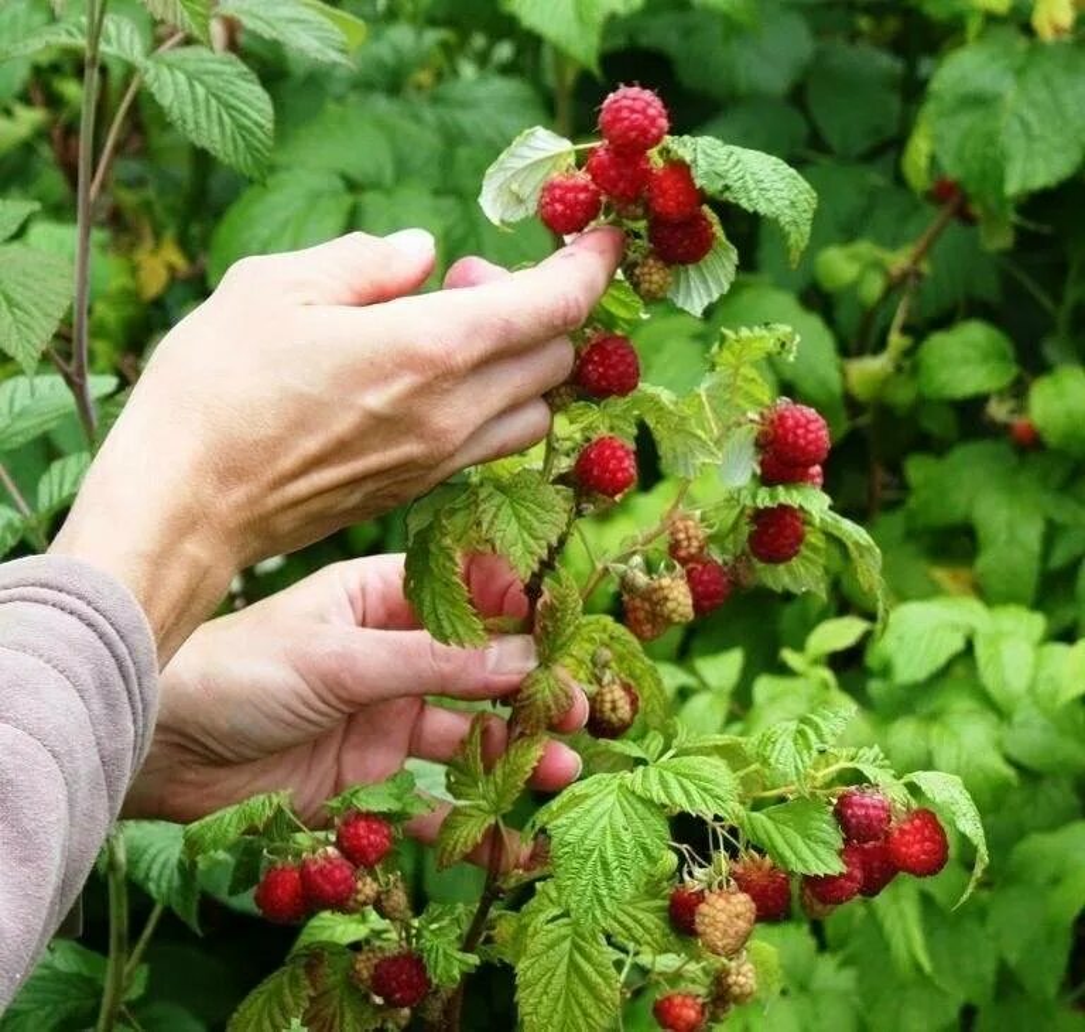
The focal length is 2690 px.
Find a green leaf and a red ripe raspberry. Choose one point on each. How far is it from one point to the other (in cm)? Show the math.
Green leaf: pixel (602, 844), depth ~ 74.6 cm
Red ripe raspberry: pixel (919, 844), depth ~ 78.1 cm
Gap across the image ~ 9.3 cm
Depth gap = 78.1 - 74.6 = 3.5 cm
Distance = sqrt(gap across the image**2 + depth gap**2) = sqrt(9.3**2 + 3.5**2) = 9.9 cm
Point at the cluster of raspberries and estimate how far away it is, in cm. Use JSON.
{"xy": [772, 898], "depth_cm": 77.9}
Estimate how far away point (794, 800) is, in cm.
77.5
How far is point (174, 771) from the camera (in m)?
0.934
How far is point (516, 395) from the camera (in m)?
0.780
